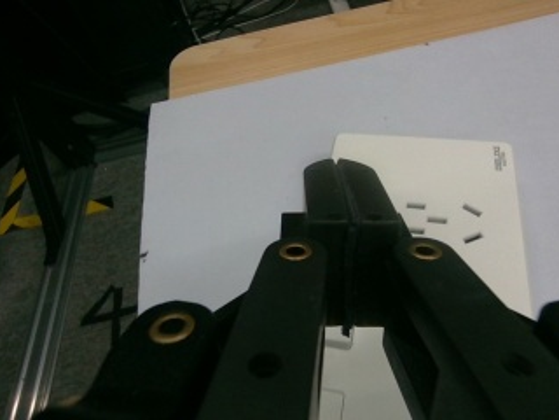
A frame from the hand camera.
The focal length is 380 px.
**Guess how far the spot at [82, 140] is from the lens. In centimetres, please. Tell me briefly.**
Maybe 124.4 centimeters.

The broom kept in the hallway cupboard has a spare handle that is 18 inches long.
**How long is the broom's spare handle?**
18 inches

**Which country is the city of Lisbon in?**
Portugal

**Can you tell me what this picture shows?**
A black robotic gripper is held over a white socket panel lying on a pale sheet on top of a wooden table.

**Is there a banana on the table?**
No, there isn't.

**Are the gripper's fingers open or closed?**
Closed, or very nearly.

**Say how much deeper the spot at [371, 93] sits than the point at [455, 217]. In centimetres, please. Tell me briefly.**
Depth difference is 9.0 centimeters.

